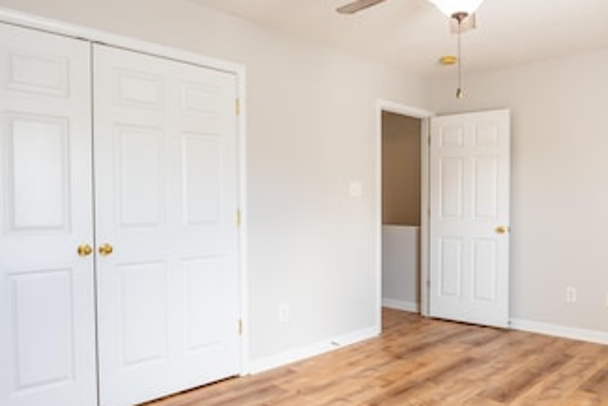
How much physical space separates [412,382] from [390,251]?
8.36ft

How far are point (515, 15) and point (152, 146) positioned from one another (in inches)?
99.1

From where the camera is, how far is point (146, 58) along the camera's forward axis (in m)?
3.05

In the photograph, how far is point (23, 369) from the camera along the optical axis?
2617 mm

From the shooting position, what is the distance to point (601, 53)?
3.89 meters

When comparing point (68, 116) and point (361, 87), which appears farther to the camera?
point (361, 87)

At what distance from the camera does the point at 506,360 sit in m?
3.53

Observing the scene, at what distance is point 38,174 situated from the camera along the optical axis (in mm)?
2674

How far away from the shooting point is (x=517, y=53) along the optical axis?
13.3 feet

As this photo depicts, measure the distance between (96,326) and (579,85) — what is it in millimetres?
4073

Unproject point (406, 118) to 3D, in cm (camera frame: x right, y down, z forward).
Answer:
(138, -109, 634)

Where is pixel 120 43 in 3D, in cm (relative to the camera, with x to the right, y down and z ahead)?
(-102, -90, 295)

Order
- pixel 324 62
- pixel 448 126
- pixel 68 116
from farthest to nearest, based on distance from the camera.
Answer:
pixel 448 126, pixel 324 62, pixel 68 116

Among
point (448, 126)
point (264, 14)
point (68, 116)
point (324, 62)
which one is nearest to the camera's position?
point (68, 116)

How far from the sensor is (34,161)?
266 cm

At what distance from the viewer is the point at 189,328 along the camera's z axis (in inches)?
127

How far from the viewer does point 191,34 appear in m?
3.23

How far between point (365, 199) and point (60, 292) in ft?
8.15

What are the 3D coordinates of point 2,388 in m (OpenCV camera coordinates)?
(-1.46, 0.91, 2.56)

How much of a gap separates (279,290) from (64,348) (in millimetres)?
1460

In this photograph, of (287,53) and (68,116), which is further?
(287,53)

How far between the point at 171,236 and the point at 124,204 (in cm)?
34

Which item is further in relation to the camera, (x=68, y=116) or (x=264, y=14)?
(x=264, y=14)
